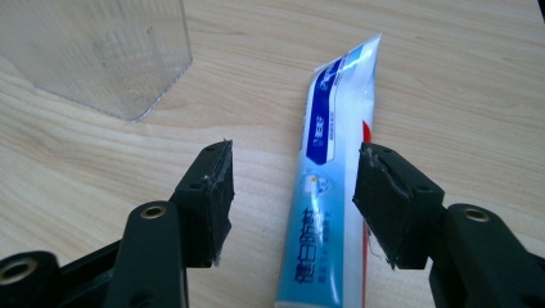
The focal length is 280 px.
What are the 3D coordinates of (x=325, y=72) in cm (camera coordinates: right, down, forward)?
(3.5, -5.3, 18.0)

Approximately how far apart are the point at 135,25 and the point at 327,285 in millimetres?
173

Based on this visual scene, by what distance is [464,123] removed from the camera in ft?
0.67

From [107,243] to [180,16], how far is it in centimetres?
15.7

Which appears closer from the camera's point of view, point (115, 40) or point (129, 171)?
point (115, 40)

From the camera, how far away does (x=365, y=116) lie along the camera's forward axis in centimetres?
17.4

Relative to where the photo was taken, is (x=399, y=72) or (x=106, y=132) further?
(x=399, y=72)

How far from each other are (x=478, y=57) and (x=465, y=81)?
0.135 ft

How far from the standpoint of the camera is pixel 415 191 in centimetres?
6.9

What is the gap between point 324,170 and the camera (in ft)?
0.45

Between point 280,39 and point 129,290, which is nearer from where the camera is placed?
point 129,290

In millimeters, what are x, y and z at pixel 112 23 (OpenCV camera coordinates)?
(-86, -70, 150)

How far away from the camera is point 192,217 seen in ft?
0.24

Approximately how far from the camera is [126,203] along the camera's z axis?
16.4 cm

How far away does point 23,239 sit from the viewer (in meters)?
0.15

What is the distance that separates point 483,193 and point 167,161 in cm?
20.1

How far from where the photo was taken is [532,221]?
16.4 centimetres

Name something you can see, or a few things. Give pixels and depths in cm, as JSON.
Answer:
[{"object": "box", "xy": [97, 53], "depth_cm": 15.0}, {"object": "tube", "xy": [328, 193], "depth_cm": 13.0}]
